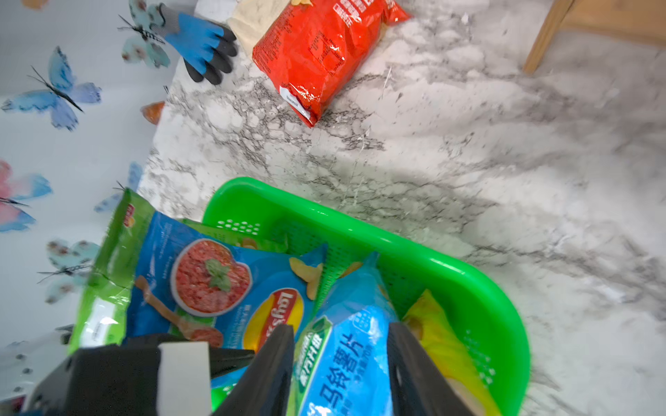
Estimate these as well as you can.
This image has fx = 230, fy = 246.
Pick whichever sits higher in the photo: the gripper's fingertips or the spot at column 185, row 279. The spot at column 185, row 279.
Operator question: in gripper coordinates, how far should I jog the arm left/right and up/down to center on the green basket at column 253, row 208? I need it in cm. Left: 12.3 cm, down: 6.8 cm.
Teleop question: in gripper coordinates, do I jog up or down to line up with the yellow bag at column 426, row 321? Down.
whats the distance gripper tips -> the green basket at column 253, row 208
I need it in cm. ~28.1 cm.
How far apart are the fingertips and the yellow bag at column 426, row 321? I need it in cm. ~18.2 cm.
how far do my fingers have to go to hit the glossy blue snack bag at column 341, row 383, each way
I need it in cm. Right: 0.3 cm, down: 5.2 cm, forward: 1.2 cm.
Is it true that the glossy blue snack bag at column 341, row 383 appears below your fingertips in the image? Yes.
